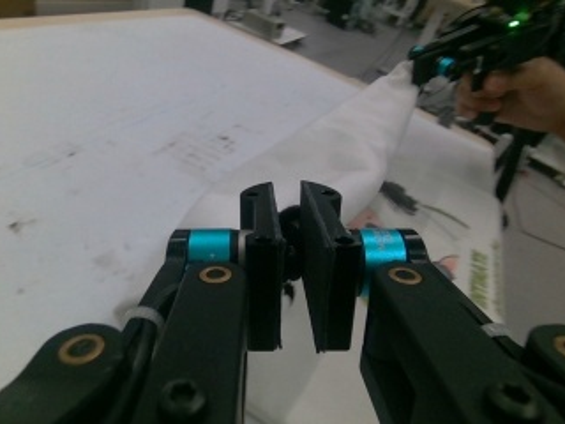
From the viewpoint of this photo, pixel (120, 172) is 25 centimeters away.
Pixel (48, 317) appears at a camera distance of 16 centimeters.
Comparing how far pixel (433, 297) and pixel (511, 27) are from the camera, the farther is pixel (511, 27).
